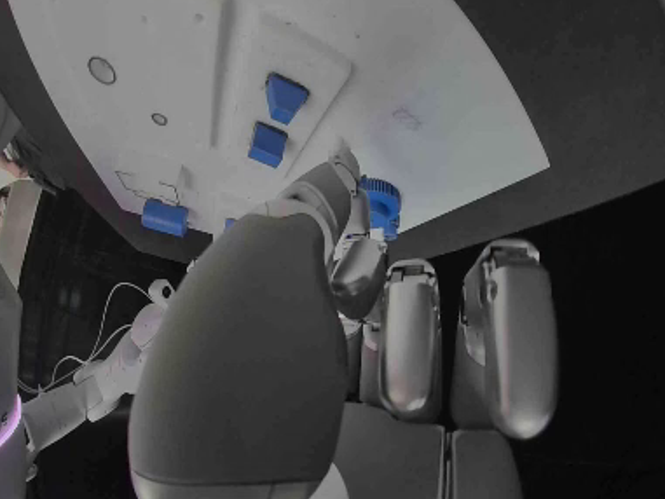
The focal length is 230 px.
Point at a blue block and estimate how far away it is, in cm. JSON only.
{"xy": [287, 96], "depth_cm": 10.9}
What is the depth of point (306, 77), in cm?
10.8
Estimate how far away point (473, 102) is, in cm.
10.9
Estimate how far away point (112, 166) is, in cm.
19.5
